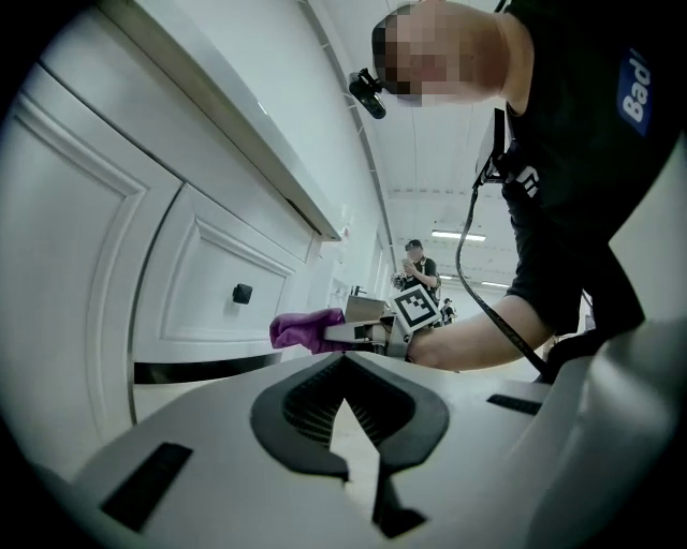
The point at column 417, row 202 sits 286.0 centimetres from the camera.
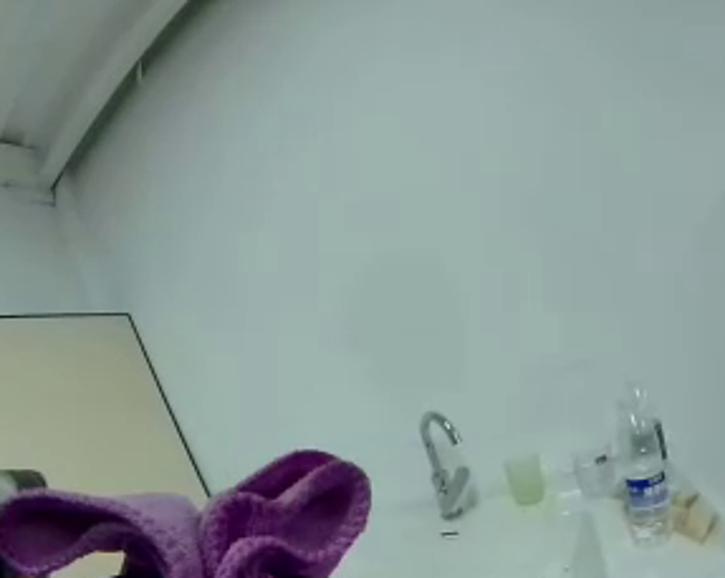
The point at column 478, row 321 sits 95.6 centimetres from the camera.
